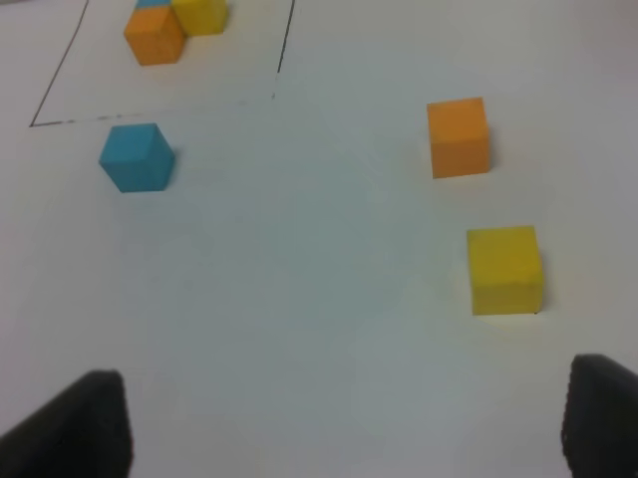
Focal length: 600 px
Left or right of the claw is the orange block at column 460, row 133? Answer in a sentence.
With respect to the fingers, the orange block at column 460, row 133 is located on the right.
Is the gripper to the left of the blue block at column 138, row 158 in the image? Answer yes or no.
no
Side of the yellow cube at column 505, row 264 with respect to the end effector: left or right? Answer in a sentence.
For alignment with the yellow cube at column 505, row 264, the direction of travel is right.
